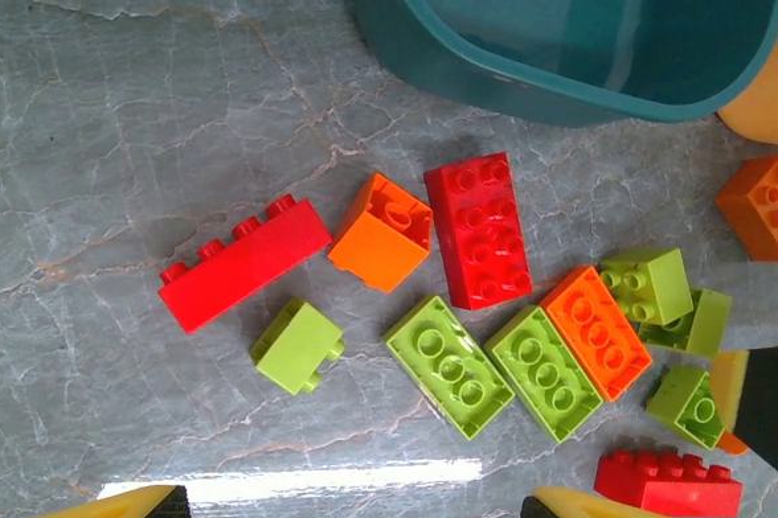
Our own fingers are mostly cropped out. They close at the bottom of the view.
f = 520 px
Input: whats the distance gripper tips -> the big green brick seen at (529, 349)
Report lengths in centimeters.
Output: 18 centimeters.
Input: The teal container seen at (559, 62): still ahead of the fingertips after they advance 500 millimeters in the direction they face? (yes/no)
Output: No.
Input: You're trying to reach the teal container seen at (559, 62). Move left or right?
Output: Right.
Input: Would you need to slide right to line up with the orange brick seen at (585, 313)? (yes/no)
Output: Yes.
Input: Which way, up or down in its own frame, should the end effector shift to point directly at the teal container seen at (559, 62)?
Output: Up.
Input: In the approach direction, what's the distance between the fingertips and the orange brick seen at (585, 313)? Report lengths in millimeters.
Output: 162 millimeters.
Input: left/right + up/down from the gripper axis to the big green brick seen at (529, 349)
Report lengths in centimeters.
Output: 8 centimeters right, then 5 centimeters down.
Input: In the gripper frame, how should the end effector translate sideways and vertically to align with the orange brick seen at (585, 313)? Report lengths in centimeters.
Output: 11 centimeters right, then 4 centimeters down.
